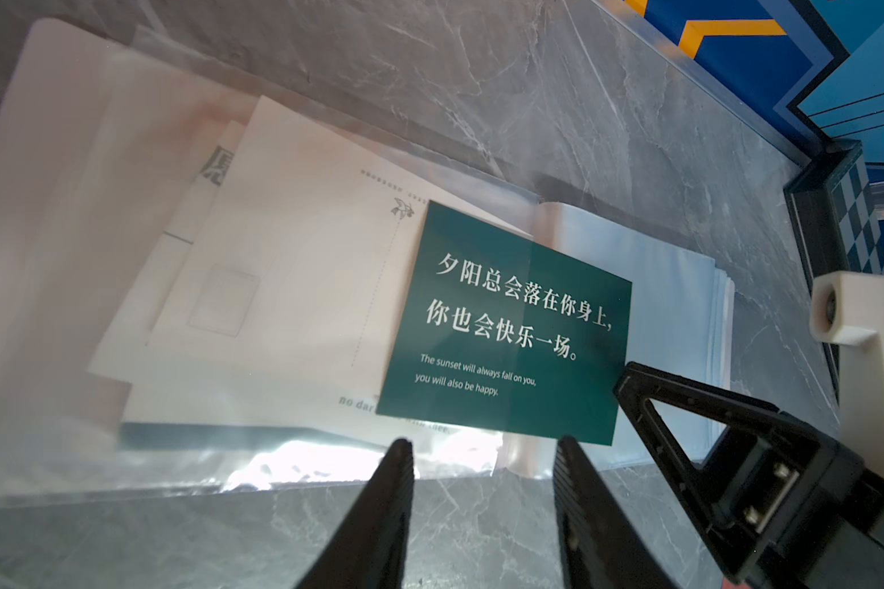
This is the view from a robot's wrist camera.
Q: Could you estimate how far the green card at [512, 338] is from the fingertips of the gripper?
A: roughly 10.6 centimeters
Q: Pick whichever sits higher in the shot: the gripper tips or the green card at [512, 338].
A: the green card at [512, 338]
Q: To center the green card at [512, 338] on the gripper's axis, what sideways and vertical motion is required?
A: right by 1.3 centimeters; down by 4.5 centimeters
